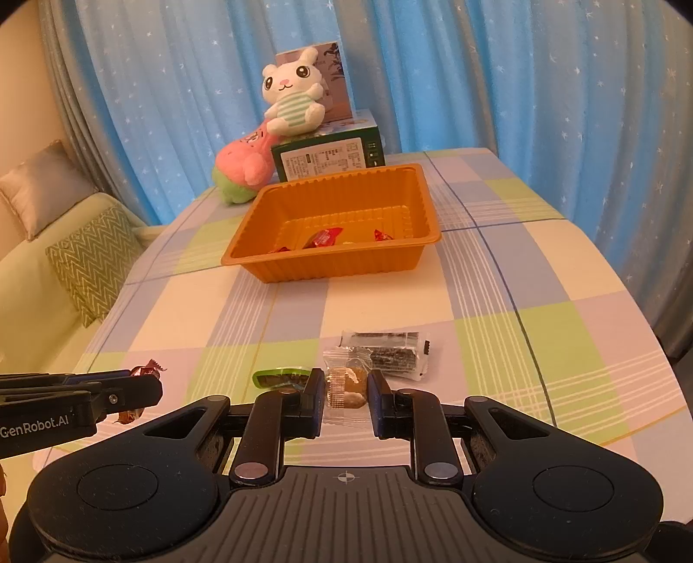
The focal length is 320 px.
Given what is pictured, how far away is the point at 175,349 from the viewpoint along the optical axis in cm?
37.9

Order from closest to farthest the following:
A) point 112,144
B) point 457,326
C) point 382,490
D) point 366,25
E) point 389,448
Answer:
point 382,490 → point 389,448 → point 457,326 → point 366,25 → point 112,144

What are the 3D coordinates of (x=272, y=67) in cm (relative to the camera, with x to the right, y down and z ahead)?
(-15.2, -48.0, 53.4)

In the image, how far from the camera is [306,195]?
0.52m

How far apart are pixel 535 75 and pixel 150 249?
1043mm

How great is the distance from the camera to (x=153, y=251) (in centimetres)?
61.5

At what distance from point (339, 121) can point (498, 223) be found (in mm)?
398

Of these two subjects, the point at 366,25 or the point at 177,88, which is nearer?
the point at 366,25

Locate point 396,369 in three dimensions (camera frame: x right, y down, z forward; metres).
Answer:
(0.046, 0.063, 0.285)

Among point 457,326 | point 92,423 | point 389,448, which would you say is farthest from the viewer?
point 457,326

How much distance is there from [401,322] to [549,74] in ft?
2.54

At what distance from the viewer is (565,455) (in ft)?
0.18

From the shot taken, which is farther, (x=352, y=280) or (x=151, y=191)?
(x=151, y=191)

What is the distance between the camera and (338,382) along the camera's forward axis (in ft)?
0.43

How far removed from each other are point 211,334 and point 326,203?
285 millimetres

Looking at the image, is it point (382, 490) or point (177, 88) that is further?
point (177, 88)

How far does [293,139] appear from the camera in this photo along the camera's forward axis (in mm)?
555

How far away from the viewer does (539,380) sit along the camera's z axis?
254 millimetres

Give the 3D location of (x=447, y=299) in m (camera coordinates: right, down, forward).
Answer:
(0.115, -0.001, 0.357)

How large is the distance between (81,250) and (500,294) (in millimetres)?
1355

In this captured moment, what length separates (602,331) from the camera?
0.877ft

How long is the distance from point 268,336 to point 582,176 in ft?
2.95

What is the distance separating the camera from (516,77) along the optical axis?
59.8cm
